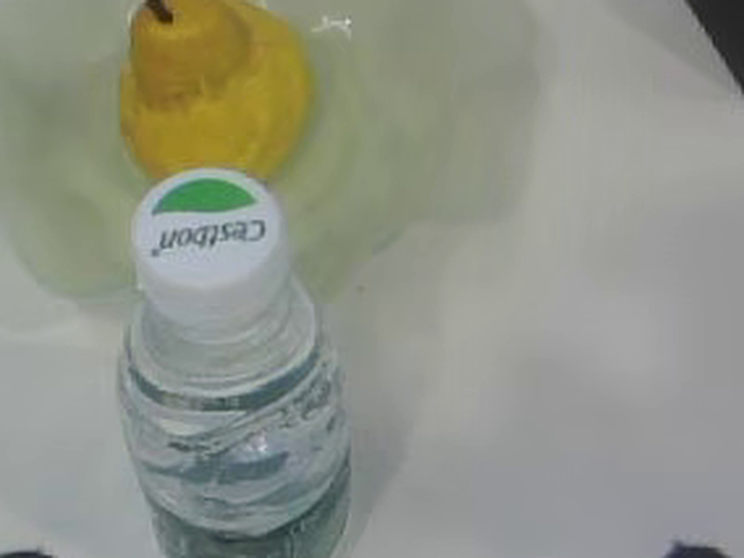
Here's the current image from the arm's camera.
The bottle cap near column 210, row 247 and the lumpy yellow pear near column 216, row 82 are 0.182 m apart.
